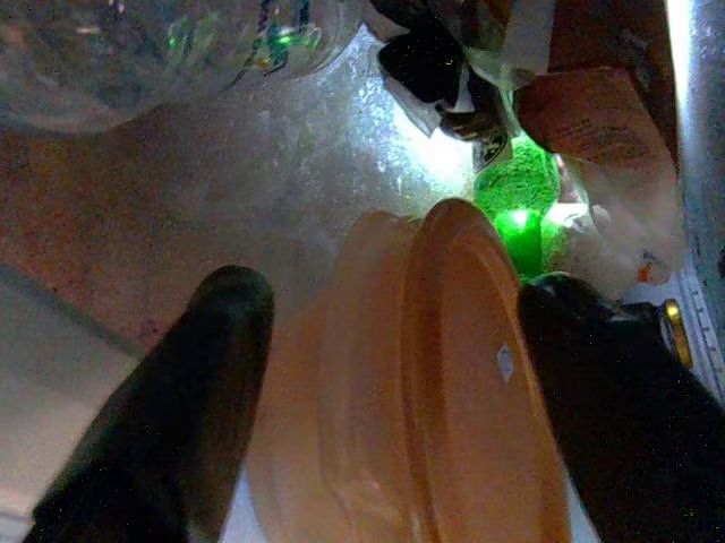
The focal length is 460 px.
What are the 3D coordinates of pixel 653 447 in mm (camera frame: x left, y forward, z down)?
(-38, 61, 24)

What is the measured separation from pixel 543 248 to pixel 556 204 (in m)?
0.04

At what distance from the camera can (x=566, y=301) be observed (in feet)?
0.28

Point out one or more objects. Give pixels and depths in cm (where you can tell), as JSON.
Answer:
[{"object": "green packet", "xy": [515, 187], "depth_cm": 37.7}, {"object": "container", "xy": [453, 375]}]

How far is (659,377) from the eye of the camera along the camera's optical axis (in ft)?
0.21

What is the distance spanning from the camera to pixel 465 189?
0.38 m

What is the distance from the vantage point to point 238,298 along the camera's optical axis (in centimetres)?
8.4

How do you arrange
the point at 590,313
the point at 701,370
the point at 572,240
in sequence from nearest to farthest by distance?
the point at 590,313 < the point at 572,240 < the point at 701,370

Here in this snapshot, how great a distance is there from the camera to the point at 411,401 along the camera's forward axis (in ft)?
0.33

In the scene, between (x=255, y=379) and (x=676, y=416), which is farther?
(x=255, y=379)

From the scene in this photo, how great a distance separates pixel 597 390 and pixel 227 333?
0.195 ft

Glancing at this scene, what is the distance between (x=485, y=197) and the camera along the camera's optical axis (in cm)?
38.9

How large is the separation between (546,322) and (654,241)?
35.8 cm

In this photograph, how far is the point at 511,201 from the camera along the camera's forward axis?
381 mm

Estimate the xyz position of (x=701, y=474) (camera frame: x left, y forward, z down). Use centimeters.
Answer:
(-4.1, 5.5, 2.5)

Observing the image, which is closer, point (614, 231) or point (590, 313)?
point (590, 313)

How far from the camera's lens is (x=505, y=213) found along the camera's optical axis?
0.38 meters
